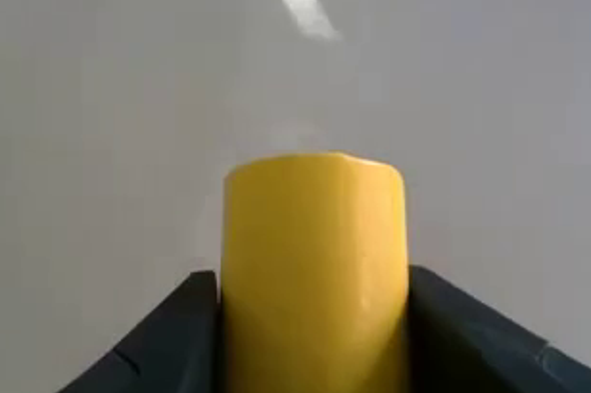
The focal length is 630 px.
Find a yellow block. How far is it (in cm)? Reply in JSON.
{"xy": [315, 319], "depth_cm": 8.2}
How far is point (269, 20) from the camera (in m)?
0.162
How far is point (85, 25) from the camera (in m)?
0.161
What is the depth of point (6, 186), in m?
0.149
